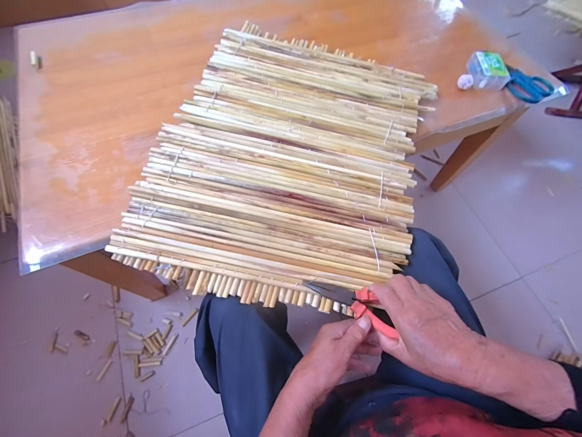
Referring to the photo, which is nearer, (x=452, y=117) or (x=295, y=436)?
(x=295, y=436)

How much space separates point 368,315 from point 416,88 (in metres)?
0.455

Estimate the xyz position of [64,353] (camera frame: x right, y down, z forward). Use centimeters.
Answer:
(-58.5, 34.8, 69.2)

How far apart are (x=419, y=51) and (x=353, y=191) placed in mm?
436

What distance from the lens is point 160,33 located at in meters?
0.585

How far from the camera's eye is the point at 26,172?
0.423 m

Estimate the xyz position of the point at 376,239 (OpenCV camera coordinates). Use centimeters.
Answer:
(12.7, 3.1, 41.1)

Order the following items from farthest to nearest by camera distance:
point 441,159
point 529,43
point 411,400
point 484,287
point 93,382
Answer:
point 529,43 > point 441,159 > point 484,287 > point 93,382 > point 411,400

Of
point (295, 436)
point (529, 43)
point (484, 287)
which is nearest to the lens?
point (295, 436)

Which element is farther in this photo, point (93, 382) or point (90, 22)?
point (93, 382)

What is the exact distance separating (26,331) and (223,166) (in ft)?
2.446

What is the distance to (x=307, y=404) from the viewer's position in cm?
29.0

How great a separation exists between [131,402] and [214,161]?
0.652 m

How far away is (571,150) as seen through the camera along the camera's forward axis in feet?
3.406

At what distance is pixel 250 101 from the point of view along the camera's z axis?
1.624 feet

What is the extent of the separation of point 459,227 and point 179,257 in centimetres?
92.4

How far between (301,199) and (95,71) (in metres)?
0.500

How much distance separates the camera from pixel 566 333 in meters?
0.766

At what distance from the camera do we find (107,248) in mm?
369

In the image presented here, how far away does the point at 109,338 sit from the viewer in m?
0.720

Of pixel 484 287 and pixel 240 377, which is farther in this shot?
pixel 484 287

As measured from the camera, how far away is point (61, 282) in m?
0.742

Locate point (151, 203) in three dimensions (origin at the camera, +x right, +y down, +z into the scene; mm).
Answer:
(-208, -23, 403)
